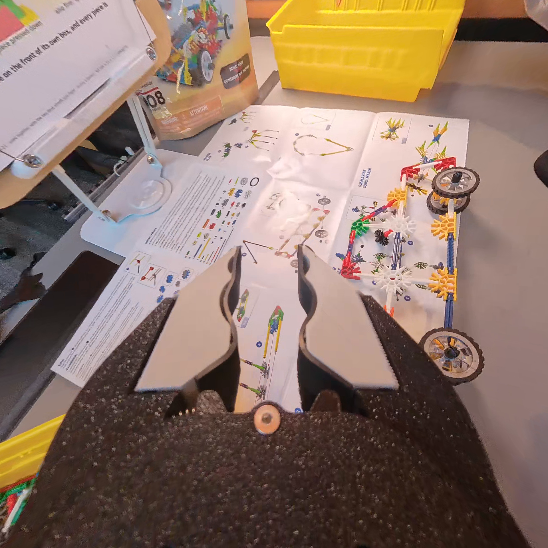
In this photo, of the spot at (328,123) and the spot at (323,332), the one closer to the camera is the spot at (323,332).
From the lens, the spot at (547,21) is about 27.6cm away.
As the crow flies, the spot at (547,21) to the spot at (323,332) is 49.0cm.
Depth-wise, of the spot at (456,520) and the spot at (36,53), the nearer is the spot at (456,520).
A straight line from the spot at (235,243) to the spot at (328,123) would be 28.7cm long.
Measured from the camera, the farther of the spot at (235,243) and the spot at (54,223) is the spot at (54,223).
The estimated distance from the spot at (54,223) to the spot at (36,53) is 170.5cm.
